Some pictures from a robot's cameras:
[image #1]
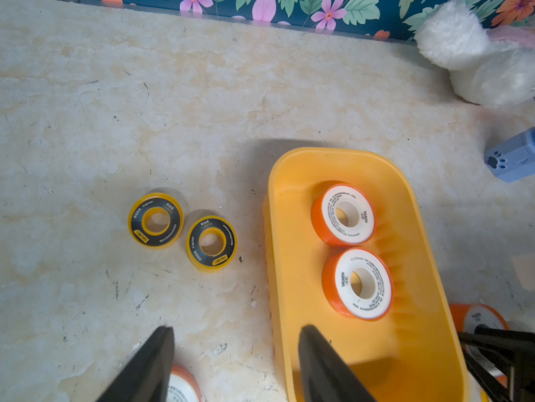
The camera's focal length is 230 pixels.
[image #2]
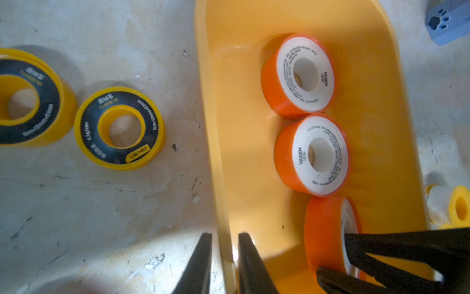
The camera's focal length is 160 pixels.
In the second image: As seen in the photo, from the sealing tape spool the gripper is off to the right.
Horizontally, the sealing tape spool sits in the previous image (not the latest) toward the right.
